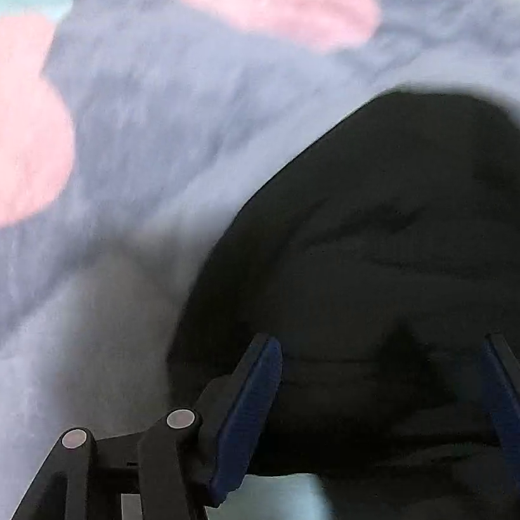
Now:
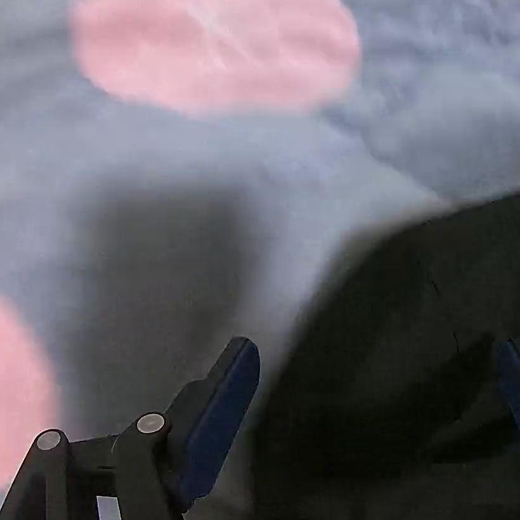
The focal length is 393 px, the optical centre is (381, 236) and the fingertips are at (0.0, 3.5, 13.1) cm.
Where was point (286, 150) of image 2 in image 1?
[307, 70]
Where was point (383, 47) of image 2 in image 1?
[395, 24]
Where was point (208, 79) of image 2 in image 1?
[260, 13]
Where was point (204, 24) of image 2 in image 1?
out of view
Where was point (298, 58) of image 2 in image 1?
[329, 17]
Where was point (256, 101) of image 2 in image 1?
[292, 35]
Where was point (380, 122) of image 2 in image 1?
[382, 71]
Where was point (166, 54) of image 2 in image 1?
out of view
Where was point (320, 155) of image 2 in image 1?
[331, 78]
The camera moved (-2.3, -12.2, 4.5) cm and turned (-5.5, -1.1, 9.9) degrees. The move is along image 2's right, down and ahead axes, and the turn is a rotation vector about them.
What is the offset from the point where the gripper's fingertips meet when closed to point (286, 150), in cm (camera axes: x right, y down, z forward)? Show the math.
Match in image 1: (307, 70)
Lens distortion: too large to triangulate
Estimated depth ≈ 20.0 cm
Right of the camera ≈ -5.0 cm
Down from the camera ≈ -4.5 cm
From the fingertips = (right, down, depth) - fingertips = (-5.0, -4.5, 20.0) - (0.0, 3.5, 13.1) = (-5.0, -8.0, 6.9) cm
Would closing now pinch that exact spot? no
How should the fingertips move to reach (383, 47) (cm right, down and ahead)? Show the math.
Match in image 1: (395, 24)
Lens distortion: too large to triangulate
Estimated depth ≈ 25.6 cm
Right of the camera ≈ 0.1 cm
Down from the camera ≈ -13.5 cm
From the fingertips = (right, down, depth) - fingertips = (0.1, -13.5, 25.6) - (0.0, 3.5, 13.1) = (0.1, -17.0, 12.5) cm
Would closing now pinch that exact spot? no
